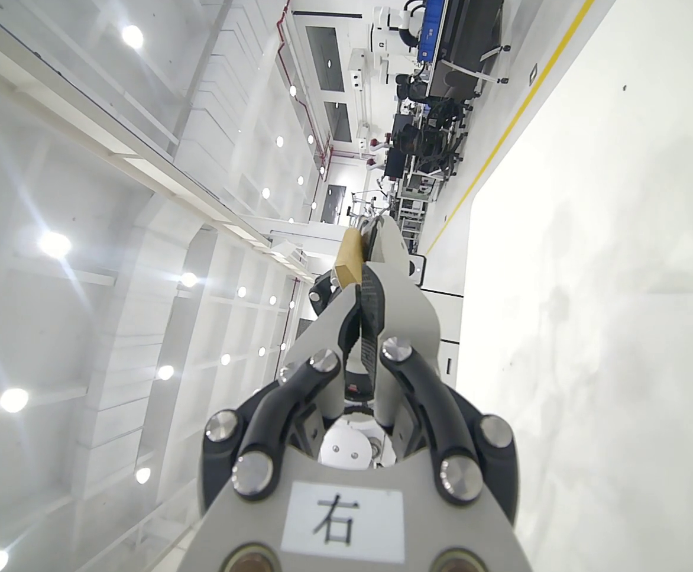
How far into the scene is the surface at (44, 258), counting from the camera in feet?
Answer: Around 7.7 ft.
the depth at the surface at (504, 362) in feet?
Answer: Around 1.2 ft.
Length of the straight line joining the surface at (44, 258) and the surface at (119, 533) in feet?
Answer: Around 11.2 ft.
